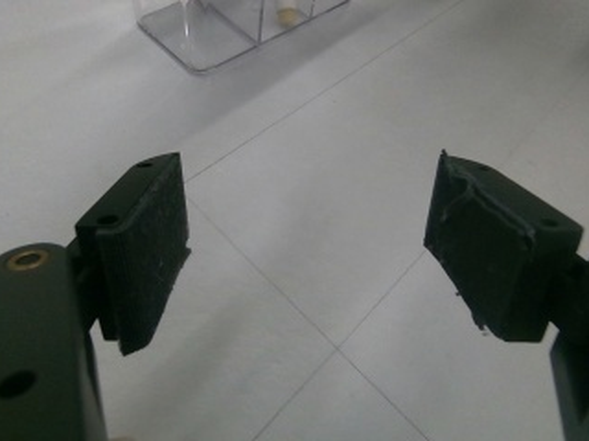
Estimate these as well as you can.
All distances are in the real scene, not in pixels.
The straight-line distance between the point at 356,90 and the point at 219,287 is 13.1 centimeters.
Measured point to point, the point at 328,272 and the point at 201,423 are 7.0 centimeters apart.
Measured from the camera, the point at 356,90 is 21.6 centimeters away.
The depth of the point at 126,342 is 8.4 centimeters.
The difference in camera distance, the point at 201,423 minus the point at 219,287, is -2.4 centimeters.
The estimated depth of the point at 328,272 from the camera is 15.9 centimeters.
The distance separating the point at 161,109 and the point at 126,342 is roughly 13.6 centimeters.
